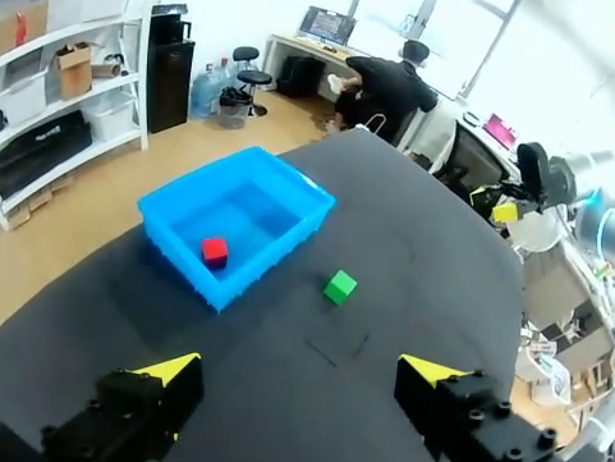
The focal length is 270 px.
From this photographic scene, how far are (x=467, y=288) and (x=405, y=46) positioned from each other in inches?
73.64

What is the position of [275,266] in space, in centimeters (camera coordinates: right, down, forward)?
(-4.5, 5.0, 37.1)

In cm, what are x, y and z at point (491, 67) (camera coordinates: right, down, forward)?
(196.8, -183.1, 198.6)

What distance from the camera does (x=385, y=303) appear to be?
15.23 inches

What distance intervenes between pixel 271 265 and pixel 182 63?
181.1 centimetres

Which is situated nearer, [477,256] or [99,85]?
[477,256]

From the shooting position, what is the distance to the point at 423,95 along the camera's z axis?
168.3 cm

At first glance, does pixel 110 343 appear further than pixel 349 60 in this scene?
No

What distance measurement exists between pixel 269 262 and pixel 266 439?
0.21m

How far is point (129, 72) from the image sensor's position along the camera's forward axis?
112.4cm

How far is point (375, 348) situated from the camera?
0.33m

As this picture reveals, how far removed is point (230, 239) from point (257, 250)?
42 mm

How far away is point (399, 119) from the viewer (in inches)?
73.36

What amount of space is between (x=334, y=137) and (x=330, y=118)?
2.17 metres

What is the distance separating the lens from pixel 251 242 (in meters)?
0.38

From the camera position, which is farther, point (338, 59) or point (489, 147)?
point (338, 59)

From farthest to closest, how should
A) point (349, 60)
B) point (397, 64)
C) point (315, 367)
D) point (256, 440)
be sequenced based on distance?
point (349, 60)
point (397, 64)
point (315, 367)
point (256, 440)

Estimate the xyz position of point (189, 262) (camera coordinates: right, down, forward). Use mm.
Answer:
(-121, 31, 258)

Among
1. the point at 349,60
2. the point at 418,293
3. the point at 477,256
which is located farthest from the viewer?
the point at 349,60

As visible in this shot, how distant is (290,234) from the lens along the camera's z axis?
0.32 metres

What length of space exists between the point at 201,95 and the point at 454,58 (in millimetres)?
2578

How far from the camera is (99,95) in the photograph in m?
1.20

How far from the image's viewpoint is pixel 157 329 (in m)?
0.26
